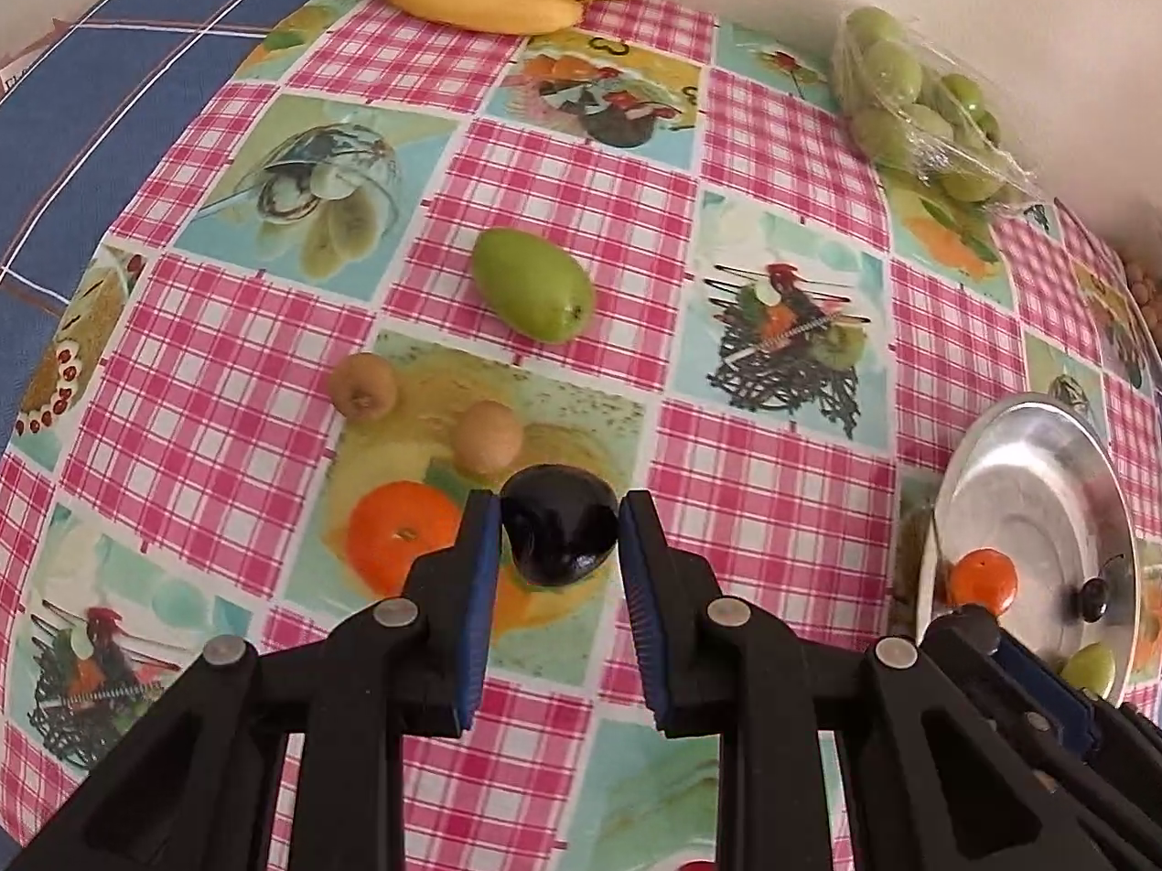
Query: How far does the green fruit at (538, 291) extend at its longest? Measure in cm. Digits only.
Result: 5.4
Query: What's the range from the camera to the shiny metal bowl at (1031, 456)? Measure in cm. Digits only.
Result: 23.8
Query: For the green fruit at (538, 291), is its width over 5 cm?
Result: No.
